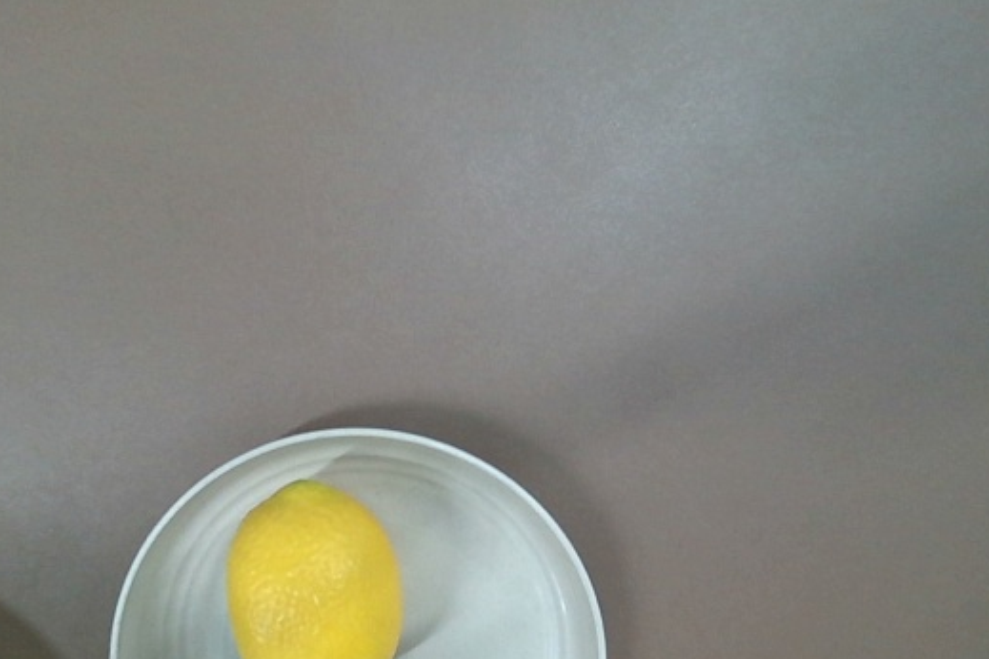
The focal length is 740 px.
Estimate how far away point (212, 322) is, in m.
0.303
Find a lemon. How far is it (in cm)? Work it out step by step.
Pixel: (311, 570)
Edges: (227, 597), (401, 597)
Span in pixels = 401 - 227 = 174 px
Physical span ≈ 6.1 cm
Distance from the camera = focal length × physical span / span in pixels = 740 × 6.1 / 174 = 25.9 cm
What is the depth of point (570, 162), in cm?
29.9
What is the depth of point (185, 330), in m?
0.303
